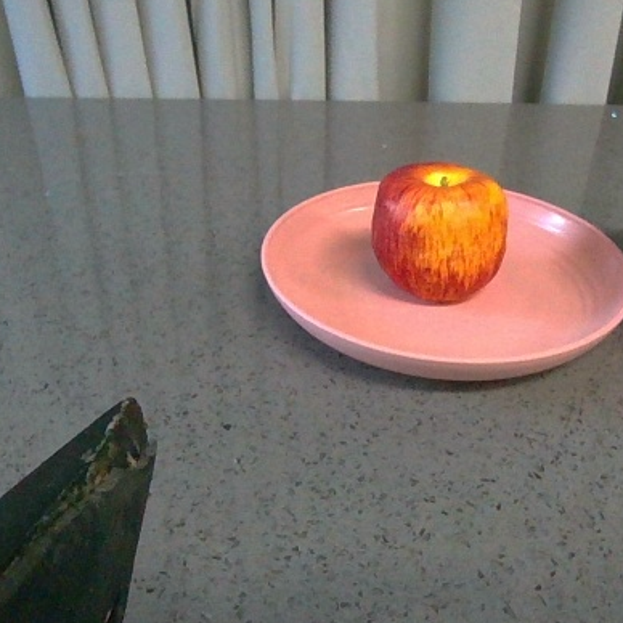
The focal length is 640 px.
1. If the apple swapped spots with whatever lies at the centre of the frame, would the apple head left or right? Return JSON.
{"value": "left"}
2. If the apple were pushed a little toward the right edge of the frame, would it get farther from the centre? Return JSON.
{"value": "yes"}
